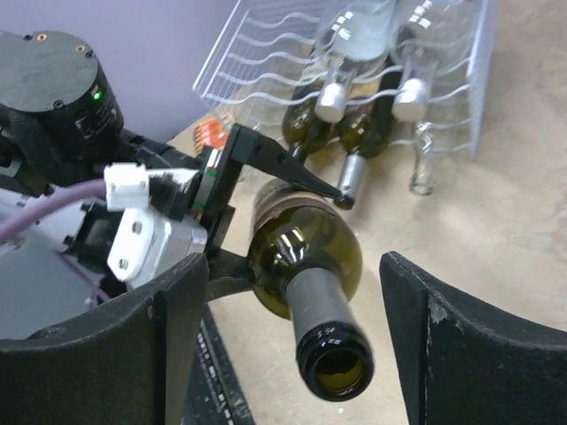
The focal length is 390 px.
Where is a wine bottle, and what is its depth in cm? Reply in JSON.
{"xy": [305, 250], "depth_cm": 20.9}
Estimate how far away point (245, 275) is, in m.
0.300
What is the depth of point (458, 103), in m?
0.532
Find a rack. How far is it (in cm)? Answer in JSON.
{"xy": [247, 81], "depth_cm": 57.2}
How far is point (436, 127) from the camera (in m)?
0.514
